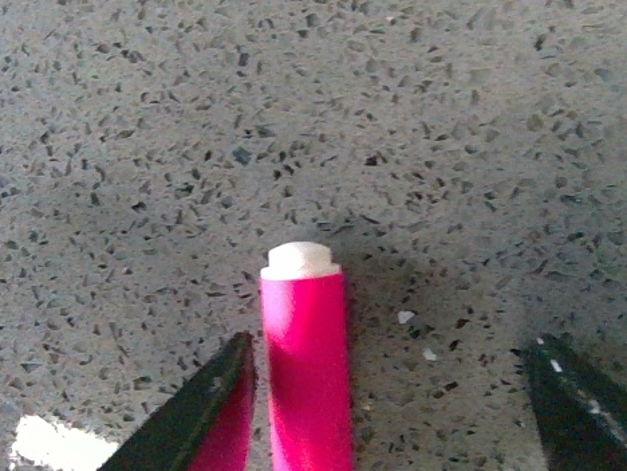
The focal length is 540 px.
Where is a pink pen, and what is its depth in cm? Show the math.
Pixel: (302, 279)
Opposite edges: (269, 397), (348, 393)
Apparent span = √((348 − 269)² + (397 − 393)²) = 79 px
Physical span ≈ 1.5 cm
Distance = focal length × physical span / apparent span = 540 × 1.5 / 79 = 10.3 cm
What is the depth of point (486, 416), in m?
0.10
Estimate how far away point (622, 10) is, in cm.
9.7
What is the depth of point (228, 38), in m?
0.11
